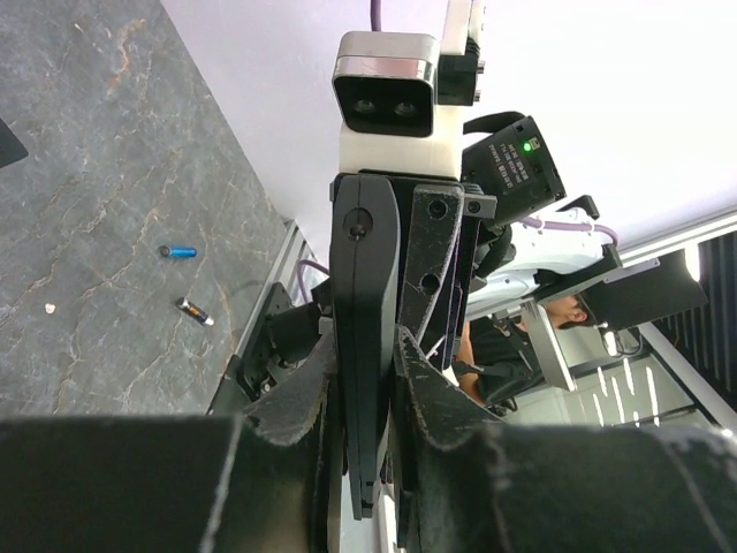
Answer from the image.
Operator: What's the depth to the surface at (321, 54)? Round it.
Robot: 26 in
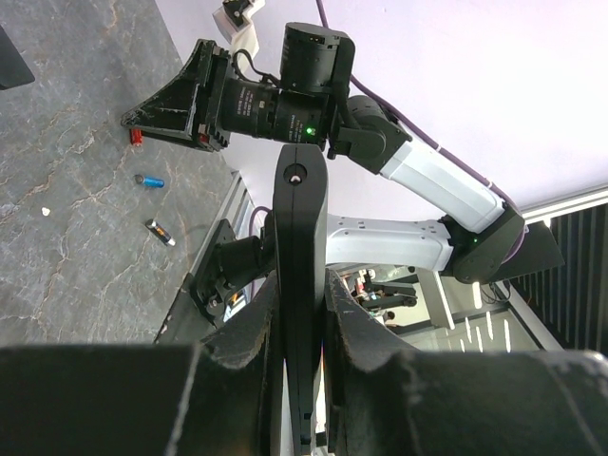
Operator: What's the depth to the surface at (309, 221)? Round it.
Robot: 3 in
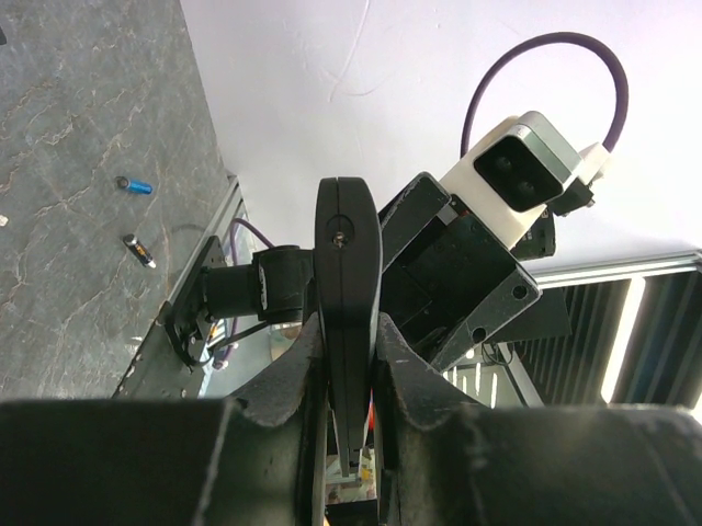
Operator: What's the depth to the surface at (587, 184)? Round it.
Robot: 9 in
